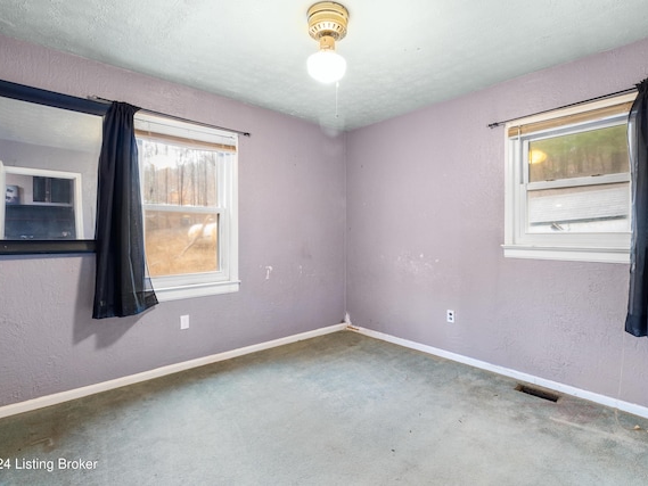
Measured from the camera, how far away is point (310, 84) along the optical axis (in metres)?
2.79

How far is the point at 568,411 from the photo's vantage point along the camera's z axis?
7.16 feet

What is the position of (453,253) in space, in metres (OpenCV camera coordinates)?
(1.16, 0.09, 3.09)

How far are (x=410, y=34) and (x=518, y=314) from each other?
2.15 metres

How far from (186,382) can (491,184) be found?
9.32 feet

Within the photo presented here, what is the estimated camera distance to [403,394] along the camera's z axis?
8.00 feet

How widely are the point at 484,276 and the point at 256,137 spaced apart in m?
2.39

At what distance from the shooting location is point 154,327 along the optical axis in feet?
9.07

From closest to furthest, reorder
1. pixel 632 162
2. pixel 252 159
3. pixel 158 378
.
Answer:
pixel 632 162 → pixel 158 378 → pixel 252 159

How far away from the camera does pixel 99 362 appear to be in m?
2.53

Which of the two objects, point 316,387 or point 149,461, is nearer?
point 149,461

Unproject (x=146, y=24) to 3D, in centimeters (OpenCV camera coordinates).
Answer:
(-101, -124, 202)

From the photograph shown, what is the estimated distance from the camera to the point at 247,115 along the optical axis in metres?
3.26

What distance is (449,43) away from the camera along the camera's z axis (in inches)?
85.5

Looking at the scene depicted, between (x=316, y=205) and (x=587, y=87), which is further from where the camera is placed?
(x=316, y=205)

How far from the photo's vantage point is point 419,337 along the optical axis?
11.1ft

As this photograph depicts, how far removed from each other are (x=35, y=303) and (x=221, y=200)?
4.91 feet

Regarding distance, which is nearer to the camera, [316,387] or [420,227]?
[316,387]

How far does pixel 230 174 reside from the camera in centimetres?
318

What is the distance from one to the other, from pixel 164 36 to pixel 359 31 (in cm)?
117

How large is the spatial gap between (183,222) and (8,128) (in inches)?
48.2

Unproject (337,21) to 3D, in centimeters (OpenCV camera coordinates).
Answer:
(7, -118, 187)

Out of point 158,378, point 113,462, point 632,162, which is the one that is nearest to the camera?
point 113,462
